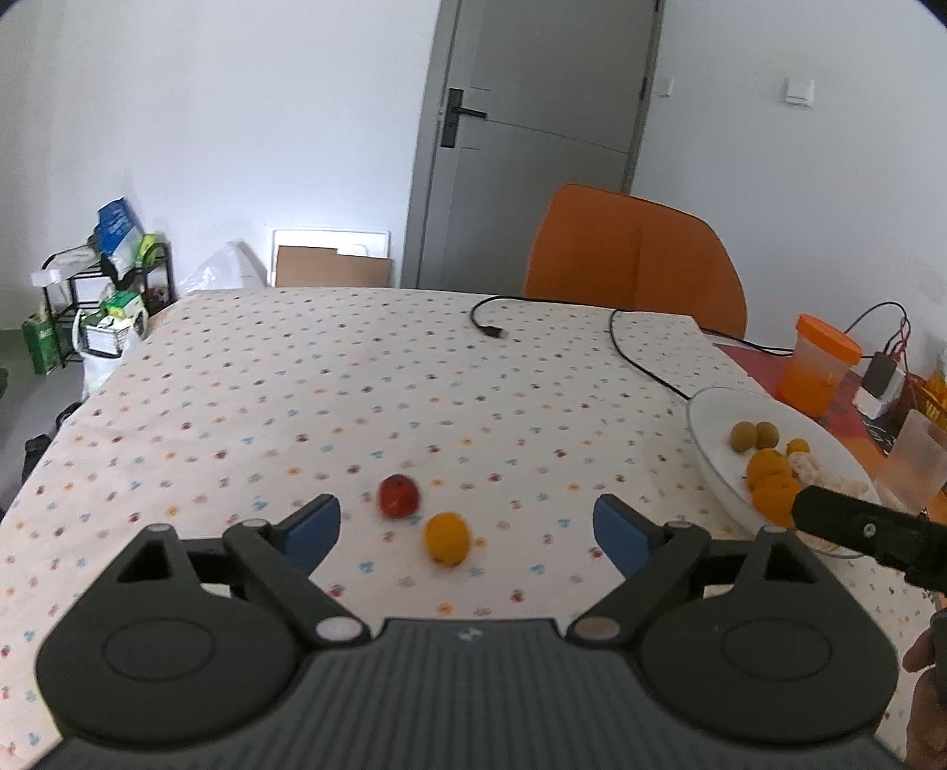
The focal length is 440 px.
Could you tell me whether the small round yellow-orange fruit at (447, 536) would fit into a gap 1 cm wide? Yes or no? no
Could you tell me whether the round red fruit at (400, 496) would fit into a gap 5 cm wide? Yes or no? yes
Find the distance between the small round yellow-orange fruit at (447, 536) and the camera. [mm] It's about 213 mm away.
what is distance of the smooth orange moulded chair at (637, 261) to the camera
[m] Roughly 0.773 m.
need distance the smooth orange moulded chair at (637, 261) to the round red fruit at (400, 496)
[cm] 71.6 cm or so.
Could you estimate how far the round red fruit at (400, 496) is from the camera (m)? Estimated at 0.234 m.
